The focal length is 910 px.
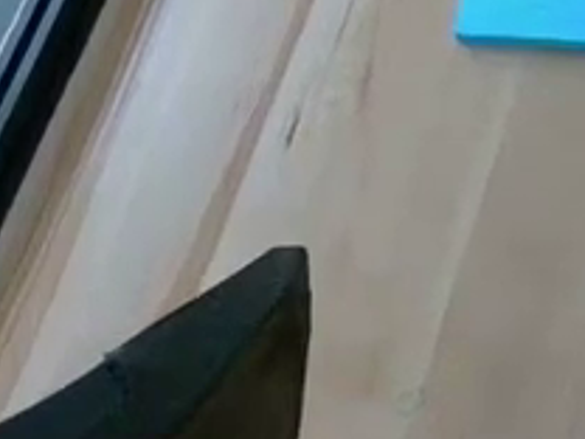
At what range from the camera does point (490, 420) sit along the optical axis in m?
0.269

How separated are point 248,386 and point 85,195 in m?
0.289

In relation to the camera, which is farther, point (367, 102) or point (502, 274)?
point (367, 102)

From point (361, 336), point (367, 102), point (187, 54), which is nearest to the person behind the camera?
point (361, 336)

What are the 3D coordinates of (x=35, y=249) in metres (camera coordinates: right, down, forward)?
(-0.094, 0.010, 0.362)

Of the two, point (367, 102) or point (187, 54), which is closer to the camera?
point (367, 102)

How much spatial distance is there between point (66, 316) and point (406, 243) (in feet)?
0.424

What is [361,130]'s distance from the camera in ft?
1.039

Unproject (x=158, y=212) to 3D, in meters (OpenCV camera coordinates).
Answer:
(-0.047, -0.003, 0.343)

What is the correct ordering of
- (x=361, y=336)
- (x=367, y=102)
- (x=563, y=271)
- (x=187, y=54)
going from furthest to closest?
(x=187, y=54) > (x=367, y=102) > (x=361, y=336) > (x=563, y=271)

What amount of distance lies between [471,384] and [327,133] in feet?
0.333

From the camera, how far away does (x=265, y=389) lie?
0.285 ft

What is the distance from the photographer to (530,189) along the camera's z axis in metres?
0.284

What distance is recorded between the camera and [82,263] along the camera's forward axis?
35.1 cm

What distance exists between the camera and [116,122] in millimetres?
365

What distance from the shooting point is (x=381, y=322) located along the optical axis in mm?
293

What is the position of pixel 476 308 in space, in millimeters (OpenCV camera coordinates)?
(58, 27, 281)

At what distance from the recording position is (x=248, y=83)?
343mm

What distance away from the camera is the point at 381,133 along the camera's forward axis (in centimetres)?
31.3

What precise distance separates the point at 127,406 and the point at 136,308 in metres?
0.268

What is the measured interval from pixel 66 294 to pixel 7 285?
28mm

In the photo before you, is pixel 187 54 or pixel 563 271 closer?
pixel 563 271
